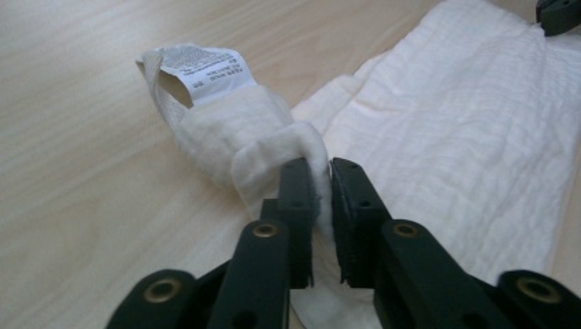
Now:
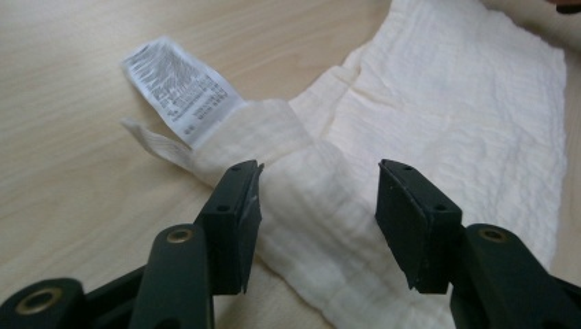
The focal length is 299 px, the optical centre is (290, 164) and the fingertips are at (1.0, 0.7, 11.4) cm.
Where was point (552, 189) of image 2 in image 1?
[554, 208]
